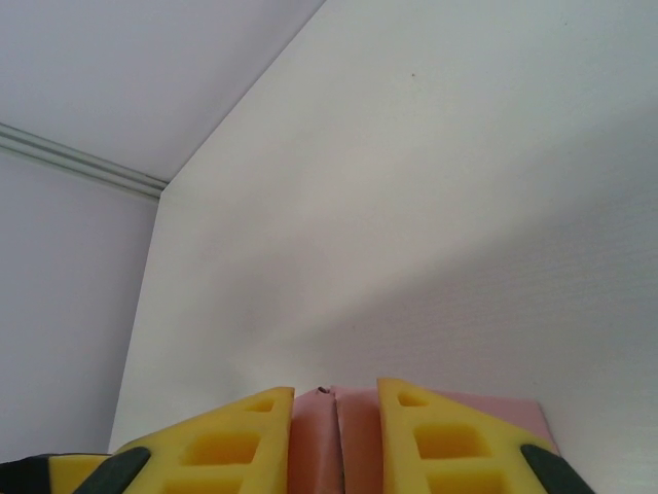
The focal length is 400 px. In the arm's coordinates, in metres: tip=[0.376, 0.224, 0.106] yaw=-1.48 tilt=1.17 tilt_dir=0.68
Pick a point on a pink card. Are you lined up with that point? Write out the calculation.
Pink card: pixel (334, 443)
Spot straight below the gripper: (535, 406)
Offset right in the image ≈ 0.011 m (measured parallel to the ground, though from here the point appears left of the landing spot)
Offset up in the image ≈ -0.008 m
Image right, in the arm's axes = (cos(yaw), sin(yaw)) = (cos(-1.48), sin(-1.48)) = (0.091, -0.996)
Image up, in the arm's axes = (-sin(yaw), cos(yaw)) = (0.996, 0.091)
Move = offset right × image right + offset up × image up = 0.011 × (0.091, -0.996) + (-0.008) × (0.996, 0.091) = (-0.007, -0.012) m
New position = tip + move = (0.376, 0.224) + (-0.007, -0.012) = (0.369, 0.212) m
Distance to move = √((-0.007)² + (-0.012)²) = 0.014 m
Lined up (within 0.02 m)? 0.014 < 0.02, so yes
